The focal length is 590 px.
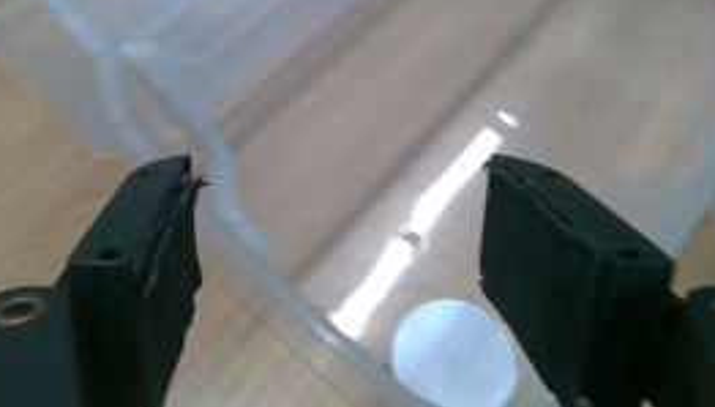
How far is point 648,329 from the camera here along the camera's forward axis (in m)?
0.08

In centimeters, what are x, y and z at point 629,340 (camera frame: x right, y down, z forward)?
(3.3, 1.7, 7.9)

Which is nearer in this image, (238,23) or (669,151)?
(669,151)

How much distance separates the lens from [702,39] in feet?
1.11

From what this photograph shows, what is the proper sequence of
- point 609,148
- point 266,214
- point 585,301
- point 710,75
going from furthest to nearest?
point 710,75, point 609,148, point 266,214, point 585,301

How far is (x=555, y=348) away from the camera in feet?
0.29

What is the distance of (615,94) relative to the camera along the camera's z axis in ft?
1.05

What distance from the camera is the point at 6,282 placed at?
0.26 meters

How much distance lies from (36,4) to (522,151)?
29.9 cm

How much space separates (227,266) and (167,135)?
0.267ft

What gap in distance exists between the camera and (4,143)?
29.3 centimetres

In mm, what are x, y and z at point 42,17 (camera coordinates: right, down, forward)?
(-194, -114, 336)

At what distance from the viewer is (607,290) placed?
0.252 ft

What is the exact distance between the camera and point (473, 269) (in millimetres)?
273

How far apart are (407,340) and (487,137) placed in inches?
4.37

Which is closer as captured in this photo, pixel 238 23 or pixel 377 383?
pixel 377 383

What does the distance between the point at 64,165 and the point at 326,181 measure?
136 millimetres

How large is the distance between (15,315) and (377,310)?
0.680ft

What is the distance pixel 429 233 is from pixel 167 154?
0.14 meters

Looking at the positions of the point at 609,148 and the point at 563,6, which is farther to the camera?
the point at 563,6

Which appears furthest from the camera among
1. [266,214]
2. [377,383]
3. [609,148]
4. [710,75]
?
[710,75]

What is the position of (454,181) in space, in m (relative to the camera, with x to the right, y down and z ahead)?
(0.045, -0.011, 0.293)

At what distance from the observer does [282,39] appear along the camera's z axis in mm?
332
